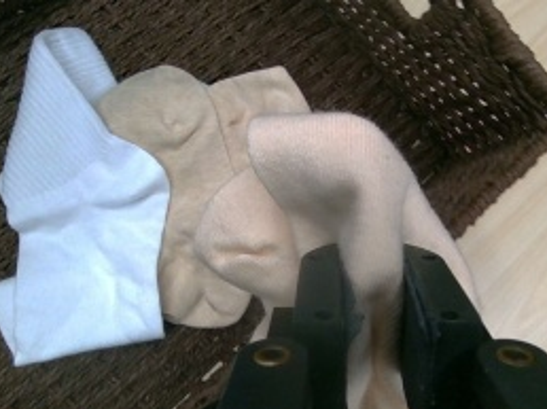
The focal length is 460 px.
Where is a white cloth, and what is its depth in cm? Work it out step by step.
Location: (81, 185)
Endpoints: (71, 353), (85, 35)
Span in pixels = √((85 - 71)² + (353 - 35)²) = 318 px
Actual span ≈ 18.5 cm
Distance from the camera = focal length · actual span / span in pixels = 460 · 18.5 / 318 = 26.8 cm
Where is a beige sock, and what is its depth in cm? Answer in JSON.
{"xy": [179, 117], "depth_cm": 26.0}
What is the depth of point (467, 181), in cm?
25.7
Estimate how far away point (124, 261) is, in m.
0.262
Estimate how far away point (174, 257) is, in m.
0.273
